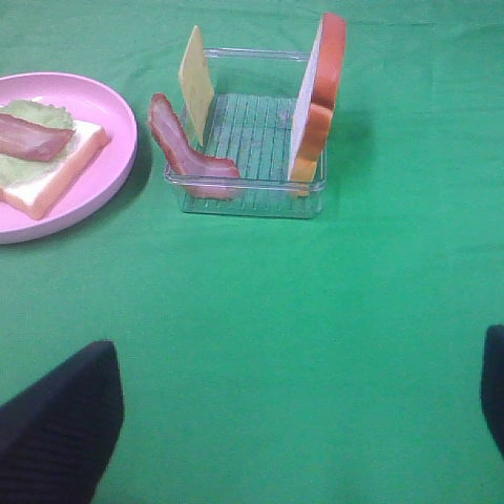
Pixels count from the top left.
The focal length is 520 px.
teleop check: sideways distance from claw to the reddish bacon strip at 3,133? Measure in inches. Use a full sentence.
The side offset from the fingertips to the reddish bacon strip at 3,133 works out to 9.7 inches to the left.
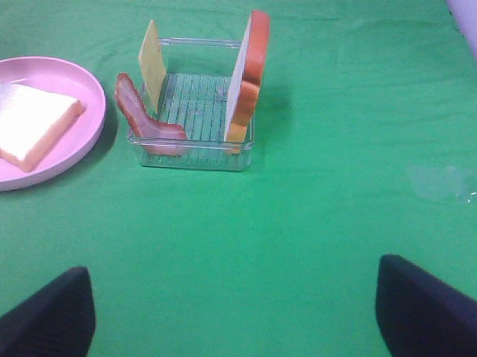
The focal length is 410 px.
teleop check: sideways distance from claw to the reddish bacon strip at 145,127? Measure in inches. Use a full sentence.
The side offset from the fingertips to the reddish bacon strip at 145,127 works out to 3.3 inches to the left.
